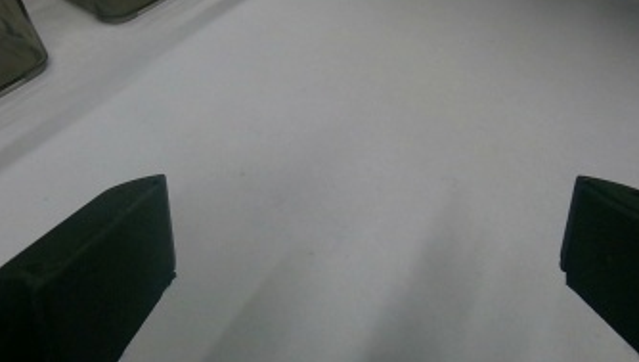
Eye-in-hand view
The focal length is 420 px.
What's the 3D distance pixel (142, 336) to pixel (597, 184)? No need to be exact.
about 12 cm
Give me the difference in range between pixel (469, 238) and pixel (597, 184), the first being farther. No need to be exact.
about 7 cm
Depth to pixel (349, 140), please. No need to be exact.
about 17 cm
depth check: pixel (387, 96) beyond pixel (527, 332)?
yes
